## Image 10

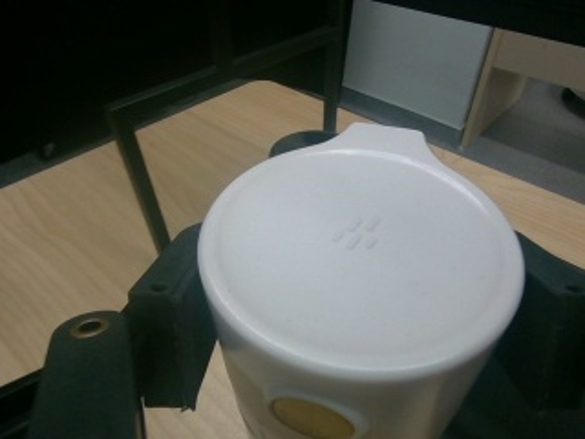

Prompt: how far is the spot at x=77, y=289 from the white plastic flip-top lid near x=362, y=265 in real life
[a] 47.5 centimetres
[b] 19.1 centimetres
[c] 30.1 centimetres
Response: [c] 30.1 centimetres

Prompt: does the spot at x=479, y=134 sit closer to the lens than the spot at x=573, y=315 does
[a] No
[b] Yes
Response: [a] No

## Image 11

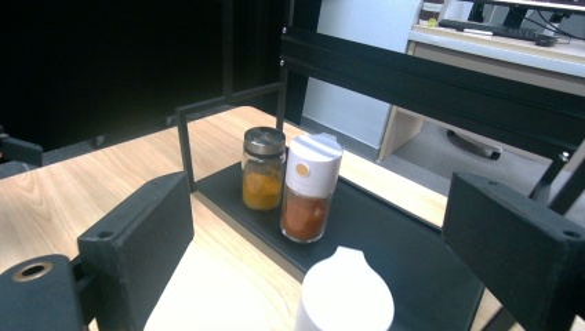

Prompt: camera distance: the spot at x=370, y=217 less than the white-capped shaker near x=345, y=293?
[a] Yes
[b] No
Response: [b] No

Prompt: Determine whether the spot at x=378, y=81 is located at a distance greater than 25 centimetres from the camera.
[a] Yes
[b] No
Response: [a] Yes

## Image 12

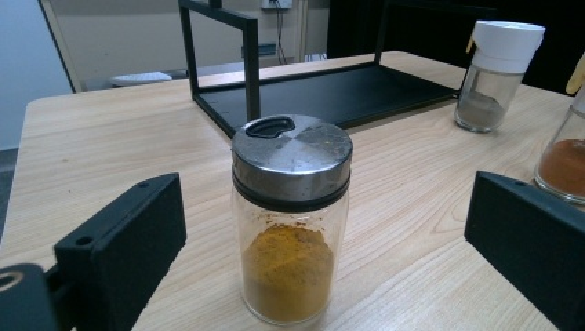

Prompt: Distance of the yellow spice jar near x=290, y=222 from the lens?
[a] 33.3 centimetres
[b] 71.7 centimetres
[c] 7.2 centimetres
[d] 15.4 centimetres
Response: [d] 15.4 centimetres

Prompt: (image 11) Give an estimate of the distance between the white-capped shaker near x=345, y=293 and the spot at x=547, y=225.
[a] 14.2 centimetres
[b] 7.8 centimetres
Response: [a] 14.2 centimetres

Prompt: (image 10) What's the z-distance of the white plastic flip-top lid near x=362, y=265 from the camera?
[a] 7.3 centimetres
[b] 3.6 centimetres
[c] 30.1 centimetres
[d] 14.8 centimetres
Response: [a] 7.3 centimetres

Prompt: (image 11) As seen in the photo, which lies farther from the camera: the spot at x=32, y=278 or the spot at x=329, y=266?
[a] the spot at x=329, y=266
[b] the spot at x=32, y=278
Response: [a] the spot at x=329, y=266

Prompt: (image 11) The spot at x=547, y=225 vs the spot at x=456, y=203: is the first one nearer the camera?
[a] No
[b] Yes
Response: [b] Yes

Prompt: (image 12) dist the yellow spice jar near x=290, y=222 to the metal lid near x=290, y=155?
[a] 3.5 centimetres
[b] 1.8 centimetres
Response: [a] 3.5 centimetres

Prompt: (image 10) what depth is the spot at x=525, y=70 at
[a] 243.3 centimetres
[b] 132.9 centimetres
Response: [b] 132.9 centimetres

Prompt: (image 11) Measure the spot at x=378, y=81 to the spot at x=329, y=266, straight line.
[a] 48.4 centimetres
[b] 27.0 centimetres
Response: [b] 27.0 centimetres

